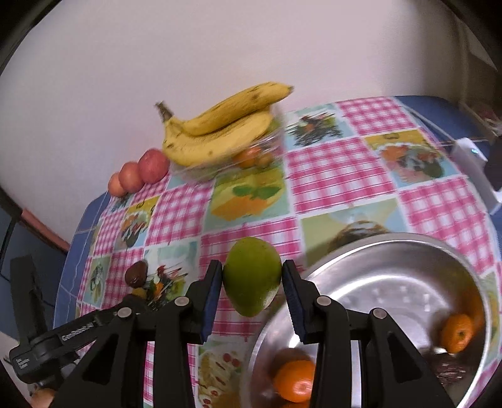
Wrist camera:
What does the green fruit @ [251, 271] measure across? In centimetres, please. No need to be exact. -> roughly 4 centimeters
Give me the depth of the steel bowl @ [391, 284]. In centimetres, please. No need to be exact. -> I'd estimate 13 centimeters.
